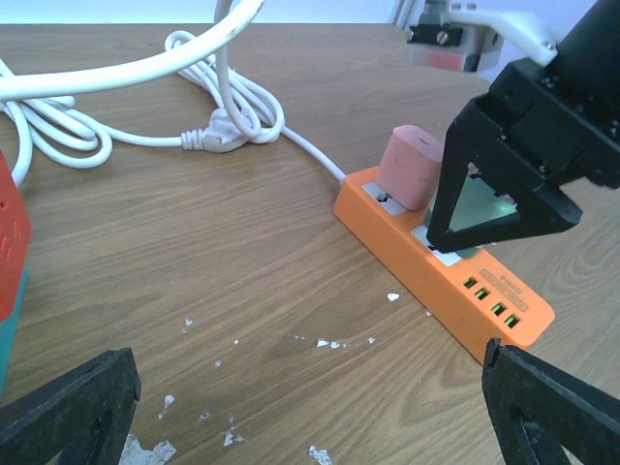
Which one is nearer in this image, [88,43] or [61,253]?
[61,253]

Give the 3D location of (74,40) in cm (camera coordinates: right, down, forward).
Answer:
(-24.2, -20.3, 38.9)

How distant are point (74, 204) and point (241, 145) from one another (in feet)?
0.456

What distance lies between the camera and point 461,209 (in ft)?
0.702

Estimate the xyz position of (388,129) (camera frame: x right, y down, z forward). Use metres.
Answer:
(0.086, -0.115, 0.408)

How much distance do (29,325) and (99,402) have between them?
137 mm

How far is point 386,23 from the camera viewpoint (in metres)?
0.683

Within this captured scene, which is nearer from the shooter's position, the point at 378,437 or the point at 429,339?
the point at 378,437

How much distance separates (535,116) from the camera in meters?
0.154

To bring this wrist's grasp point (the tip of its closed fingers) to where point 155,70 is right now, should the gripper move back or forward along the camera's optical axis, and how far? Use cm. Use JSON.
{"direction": "forward", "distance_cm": 3.6}

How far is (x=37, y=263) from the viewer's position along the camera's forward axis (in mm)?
209

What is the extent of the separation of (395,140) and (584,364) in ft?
0.632

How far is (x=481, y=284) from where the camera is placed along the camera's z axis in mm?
232

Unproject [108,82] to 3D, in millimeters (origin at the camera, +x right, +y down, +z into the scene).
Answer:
(-67, -52, 127)

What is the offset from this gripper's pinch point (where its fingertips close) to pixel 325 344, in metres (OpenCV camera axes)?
(0.009, 0.027, 0.120)

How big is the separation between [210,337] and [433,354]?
130 millimetres

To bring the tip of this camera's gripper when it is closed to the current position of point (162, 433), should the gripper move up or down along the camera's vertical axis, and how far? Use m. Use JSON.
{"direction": "down", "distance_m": 0.053}

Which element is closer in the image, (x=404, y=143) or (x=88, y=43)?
(x=404, y=143)

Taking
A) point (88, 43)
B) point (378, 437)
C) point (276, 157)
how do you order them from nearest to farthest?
point (378, 437), point (276, 157), point (88, 43)

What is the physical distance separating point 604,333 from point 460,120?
0.214 meters

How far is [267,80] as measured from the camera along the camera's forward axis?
424 millimetres

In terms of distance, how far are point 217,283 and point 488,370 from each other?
16.5cm

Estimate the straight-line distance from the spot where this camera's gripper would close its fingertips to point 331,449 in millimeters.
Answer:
106

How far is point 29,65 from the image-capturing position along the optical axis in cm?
34.0

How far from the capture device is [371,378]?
0.680 ft

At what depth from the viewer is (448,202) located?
0.669 feet

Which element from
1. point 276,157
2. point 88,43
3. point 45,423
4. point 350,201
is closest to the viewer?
point 45,423
